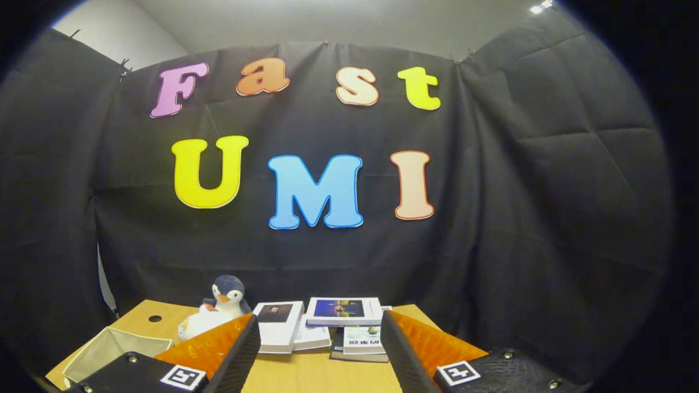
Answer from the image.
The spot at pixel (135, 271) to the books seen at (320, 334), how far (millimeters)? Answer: About 947mm
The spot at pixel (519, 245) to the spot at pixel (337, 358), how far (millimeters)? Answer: About 794mm
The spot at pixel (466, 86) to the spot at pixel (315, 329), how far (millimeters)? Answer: About 1376mm
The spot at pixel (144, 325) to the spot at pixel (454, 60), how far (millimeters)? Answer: About 2020mm
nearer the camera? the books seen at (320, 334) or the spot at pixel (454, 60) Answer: The books seen at (320, 334)
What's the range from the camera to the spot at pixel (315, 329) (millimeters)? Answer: About 619mm
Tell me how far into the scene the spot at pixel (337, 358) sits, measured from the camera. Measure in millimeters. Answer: About 536mm
